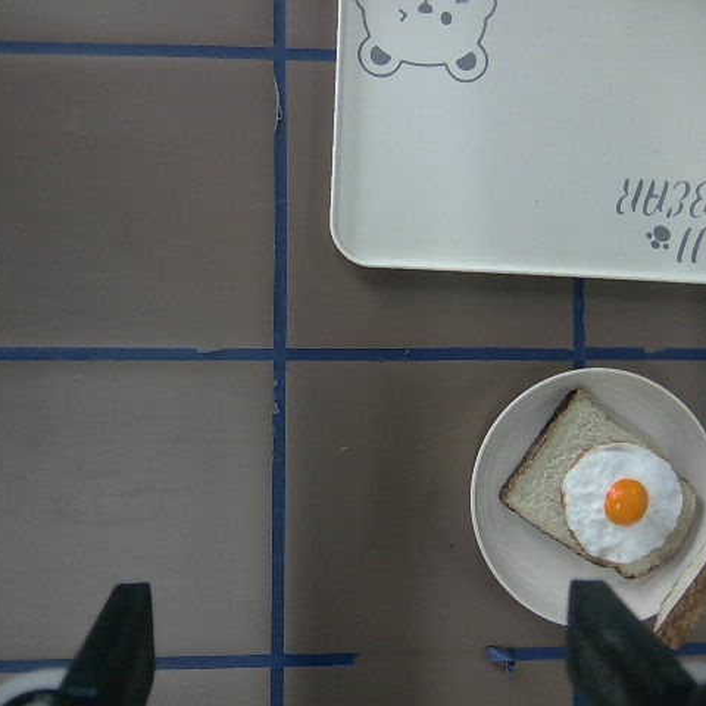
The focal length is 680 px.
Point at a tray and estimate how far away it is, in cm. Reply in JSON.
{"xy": [572, 138], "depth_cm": 54.9}
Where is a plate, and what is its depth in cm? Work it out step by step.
Position in the image: (534, 567)
Opposite edges: (517, 599), (665, 390)
Span in pixels = √((665 − 517)² + (599 − 390)²) = 256 px
Physical span ≈ 19.5 cm
Distance from the camera = focal length × physical span / span in pixels = 680 × 19.5 / 256 = 51.8 cm
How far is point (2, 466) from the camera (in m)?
0.520
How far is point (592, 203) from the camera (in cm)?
54.8
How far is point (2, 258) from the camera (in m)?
0.524
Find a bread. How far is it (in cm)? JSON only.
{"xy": [580, 425], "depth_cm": 52.4}
